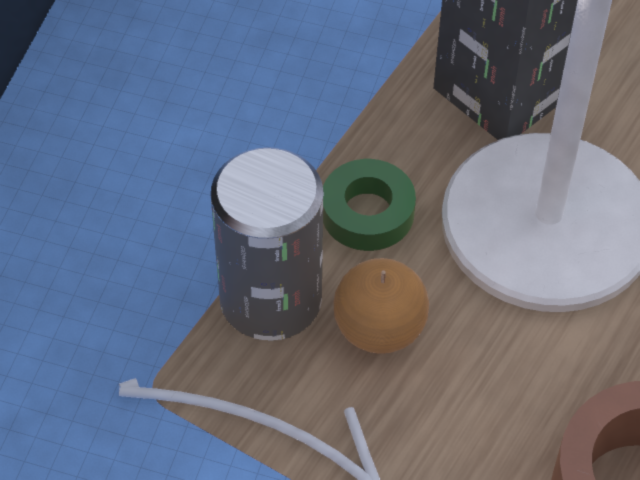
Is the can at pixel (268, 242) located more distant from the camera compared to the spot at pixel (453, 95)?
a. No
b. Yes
a. No
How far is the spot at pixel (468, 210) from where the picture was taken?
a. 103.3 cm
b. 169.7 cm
a. 103.3 cm
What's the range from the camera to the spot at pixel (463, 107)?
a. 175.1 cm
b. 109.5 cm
b. 109.5 cm
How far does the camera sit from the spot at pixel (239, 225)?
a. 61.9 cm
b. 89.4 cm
b. 89.4 cm
